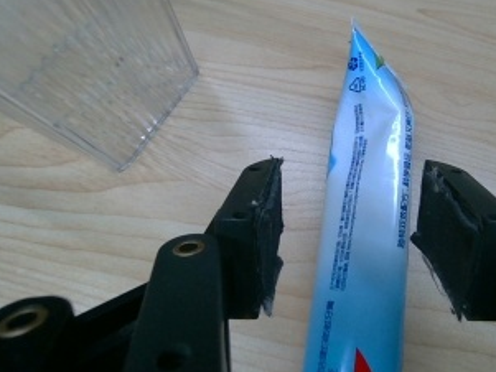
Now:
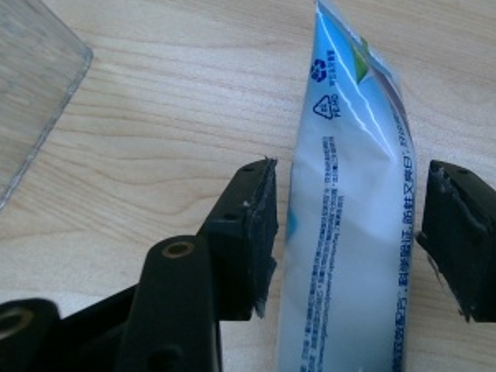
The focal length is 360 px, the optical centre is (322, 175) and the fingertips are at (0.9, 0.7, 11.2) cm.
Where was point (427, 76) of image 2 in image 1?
[427, 88]
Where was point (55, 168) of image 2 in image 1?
[167, 140]
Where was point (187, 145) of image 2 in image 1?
[258, 128]
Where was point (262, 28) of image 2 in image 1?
[313, 58]
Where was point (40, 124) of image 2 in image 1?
[160, 113]
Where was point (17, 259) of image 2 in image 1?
[136, 197]
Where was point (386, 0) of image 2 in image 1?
[399, 41]
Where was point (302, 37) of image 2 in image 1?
[339, 63]
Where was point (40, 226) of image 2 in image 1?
[154, 176]
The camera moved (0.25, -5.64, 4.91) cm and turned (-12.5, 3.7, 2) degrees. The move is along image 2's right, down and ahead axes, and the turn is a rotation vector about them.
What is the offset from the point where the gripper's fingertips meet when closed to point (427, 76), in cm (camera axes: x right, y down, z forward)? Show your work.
Same point in image 1: (427, 88)
Lens distortion: small
With the camera's turn undone = (427, 88) rotated by (12.5, -3.7, -2) degrees = (405, -2)
Shift in y = -2 - 76 = -78 px
Pixels from centre = -2 - 175 = -177 px
Depth = (focal length * move down - pixels from centre * move ahead) / shift = (360 * (-5.64) - (-177) * 4.91) / (-78) = (-2030.4 - (-869.07)) / (-78) = -1161.33 / (-78) = 14.9 cm
Right of the camera = (x - centre x) * depth / focal length = (427 - 322) * 14.9 / 360 = 4.3 cm
Down from the camera = (y - centre y) * depth / focal length = (76 - 175) * 14.9 / 360 = -4.1 cm
Offset = (right, down, depth) - fingertips = (4.3, -4.1, 14.9) - (0.9, 0.7, 11.2) = (3.4, -4.8, 3.7) cm
Is that point where the fingertips would close? no
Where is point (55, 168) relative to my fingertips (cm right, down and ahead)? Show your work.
Same point in image 1: (167, 140)
Lens distortion: small
With the camera's turn undone = (167, 140) rotated by (12.5, -3.7, -2) degrees = (128, 62)
Shift in y = 62 - 168 = -106 px
Pixels from centre = 62 - 175 = -113 px
Depth = (focal length * move down - pixels from centre * move ahead) / shift = (360 * (-5.64) - (-113) * 4.91) / (-106) = (-2030.4 - (-554.83)) / (-106) = -1475.57 / (-106) = 13.9 cm
Right of the camera = (x - centre x) * depth / focal length = (55 - 322) * 13.9 / 360 = -10.3 cm
Down from the camera = (y - centre y) * depth / focal length = (168 - 175) * 13.9 / 360 = -0.3 cm
Offset = (right, down, depth) - fingertips = (-10.3, -0.3, 13.9) - (0.9, 0.7, 11.2) = (-11.2, -1.0, 2.7) cm
Is that point where the fingertips would close? no
